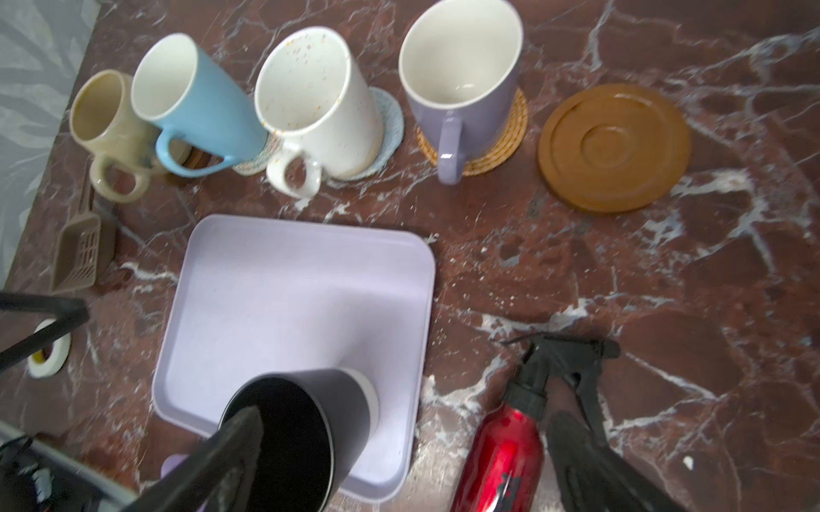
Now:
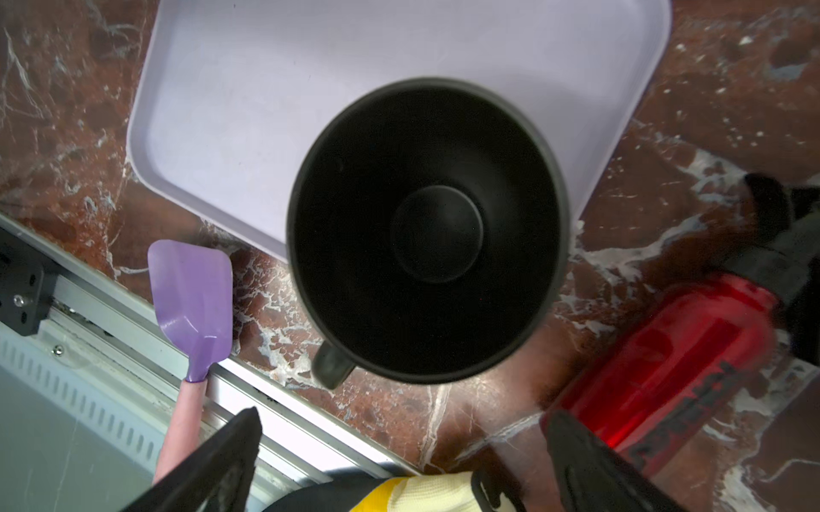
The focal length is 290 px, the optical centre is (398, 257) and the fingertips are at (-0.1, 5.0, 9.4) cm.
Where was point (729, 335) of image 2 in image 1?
[513, 451]
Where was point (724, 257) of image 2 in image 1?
[506, 390]
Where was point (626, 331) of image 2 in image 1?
[471, 456]
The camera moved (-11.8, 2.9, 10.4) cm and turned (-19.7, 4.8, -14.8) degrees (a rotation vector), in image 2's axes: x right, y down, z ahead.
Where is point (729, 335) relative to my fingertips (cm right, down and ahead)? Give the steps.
In image 1: (513, 451)
Lens distortion: small
With the camera's turn undone = (513, 451) rotated by (19.7, -4.8, 14.8) degrees = (438, 343)
Shift in x = 438 - 729 = -291 px
Pixels from centre = 438 - 398 = 40 px
Depth = (focal length * move right - pixels from centre * move ahead) / shift = (290 * (-11.8) - 40 * 10.4) / (-291) = (-3422 - 416) / (-291) = -3838 / (-291) = 13.2 cm
Right of the camera ≈ 15.1 cm
Down from the camera ≈ 3.3 cm
From the fingertips = (right, down, depth) - fingertips = (15.1, 3.3, 13.2) - (-0.1, 5.0, 9.4) = (15.2, -1.7, 3.8) cm
Between the fingers? no
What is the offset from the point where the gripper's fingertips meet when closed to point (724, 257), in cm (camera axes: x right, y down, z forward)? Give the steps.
In image 1: (506, 390)
Lens distortion: small
With the camera's turn undone = (506, 390) rotated by (19.7, -4.8, 14.8) degrees = (449, 298)
Shift in x = 449 - 724 = -275 px
Pixels from centre = 449 - 398 = 51 px
Depth = (focal length * move right - pixels from centre * move ahead) / shift = (290 * (-11.8) - 51 * 10.4) / (-275) = (-3422 - 530.4) / (-275) = -3952.4 / (-275) = 14.4 cm
Right of the camera = (x - centre x) * depth / focal length = (724 - 398) * 14.4 / 290 = 16.2 cm
Down from the camera = (y - centre y) * depth / focal length = (257 - 257) * 14.4 / 290 = 0.0 cm
From the fingertips = (right, down, depth) - fingertips = (16.2, 0.0, 14.4) - (-0.1, 5.0, 9.4) = (16.3, -5.0, 5.0) cm
Between the fingers? no
